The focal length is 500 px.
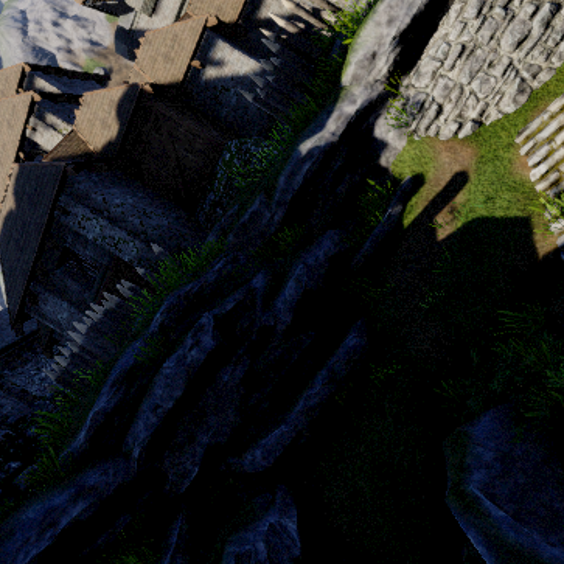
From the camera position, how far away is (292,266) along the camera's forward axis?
430 inches

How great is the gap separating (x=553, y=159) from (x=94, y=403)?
990 cm

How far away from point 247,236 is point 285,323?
3066 mm

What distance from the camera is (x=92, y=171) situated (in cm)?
1868

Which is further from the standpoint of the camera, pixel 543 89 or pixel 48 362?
pixel 48 362

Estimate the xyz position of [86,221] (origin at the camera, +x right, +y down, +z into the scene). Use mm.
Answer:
(-6787, -2046, 17747)

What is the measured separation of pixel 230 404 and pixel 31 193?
13.5 m

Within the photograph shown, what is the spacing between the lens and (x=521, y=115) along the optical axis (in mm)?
10863

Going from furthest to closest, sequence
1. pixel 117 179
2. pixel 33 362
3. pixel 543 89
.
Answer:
pixel 33 362 → pixel 117 179 → pixel 543 89

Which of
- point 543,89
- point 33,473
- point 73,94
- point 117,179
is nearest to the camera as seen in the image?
point 33,473

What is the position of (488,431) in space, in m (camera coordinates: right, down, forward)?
(3.11, 2.26, 7.24)

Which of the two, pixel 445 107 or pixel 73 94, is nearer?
pixel 445 107

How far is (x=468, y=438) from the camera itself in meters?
7.01

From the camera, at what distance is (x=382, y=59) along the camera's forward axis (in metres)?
11.8

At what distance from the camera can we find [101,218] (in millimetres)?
17571

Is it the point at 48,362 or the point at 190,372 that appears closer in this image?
the point at 190,372

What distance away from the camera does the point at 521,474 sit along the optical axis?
20.8ft

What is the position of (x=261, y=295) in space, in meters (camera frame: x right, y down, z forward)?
(-0.40, 0.32, 10.32)

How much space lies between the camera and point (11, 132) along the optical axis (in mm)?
24606

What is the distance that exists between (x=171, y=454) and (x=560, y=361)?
6850 mm

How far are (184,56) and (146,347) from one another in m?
15.3

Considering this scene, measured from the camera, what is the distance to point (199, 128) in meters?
19.0

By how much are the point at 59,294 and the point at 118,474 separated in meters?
12.1
